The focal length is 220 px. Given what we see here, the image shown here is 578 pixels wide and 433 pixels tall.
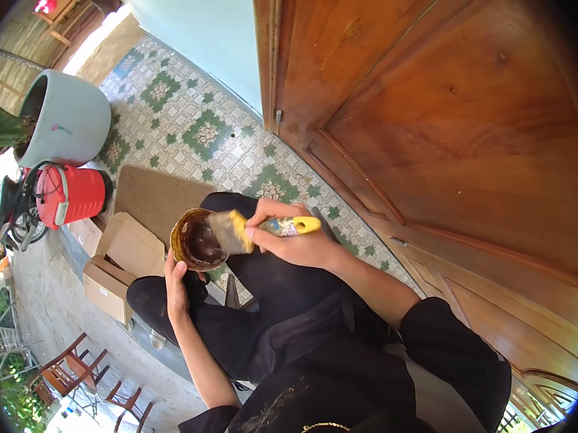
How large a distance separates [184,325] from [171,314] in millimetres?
37

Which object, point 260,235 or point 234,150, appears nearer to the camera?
point 260,235

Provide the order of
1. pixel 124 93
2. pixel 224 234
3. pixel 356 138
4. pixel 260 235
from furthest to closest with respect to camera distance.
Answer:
pixel 124 93, pixel 356 138, pixel 224 234, pixel 260 235

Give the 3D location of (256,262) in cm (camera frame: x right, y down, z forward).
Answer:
(-7.1, 10.1, 47.4)

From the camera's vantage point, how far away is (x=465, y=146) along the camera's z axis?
0.196 meters

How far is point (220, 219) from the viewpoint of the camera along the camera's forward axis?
1.140ft

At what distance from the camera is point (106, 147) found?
2.910 ft

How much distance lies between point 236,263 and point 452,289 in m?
0.736

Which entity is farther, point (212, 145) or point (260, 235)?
point (212, 145)

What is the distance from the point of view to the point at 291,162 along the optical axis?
3.194 feet

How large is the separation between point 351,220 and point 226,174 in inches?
24.44

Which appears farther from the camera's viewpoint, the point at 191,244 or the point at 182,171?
the point at 182,171

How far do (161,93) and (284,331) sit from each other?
1177 millimetres

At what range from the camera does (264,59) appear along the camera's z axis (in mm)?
356

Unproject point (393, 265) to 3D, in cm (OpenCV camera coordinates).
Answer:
(56.6, 26.0, 108.1)

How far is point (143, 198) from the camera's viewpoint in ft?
3.039

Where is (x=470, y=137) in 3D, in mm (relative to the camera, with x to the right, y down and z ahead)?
(206, -91, 176)

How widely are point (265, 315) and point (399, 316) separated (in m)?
0.291

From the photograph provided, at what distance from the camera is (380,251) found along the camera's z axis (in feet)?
3.469

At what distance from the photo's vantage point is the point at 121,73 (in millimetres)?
828

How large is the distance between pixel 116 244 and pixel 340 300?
3.791ft

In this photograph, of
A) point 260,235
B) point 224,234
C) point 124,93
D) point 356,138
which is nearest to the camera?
point 260,235

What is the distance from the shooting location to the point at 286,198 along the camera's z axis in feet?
3.276
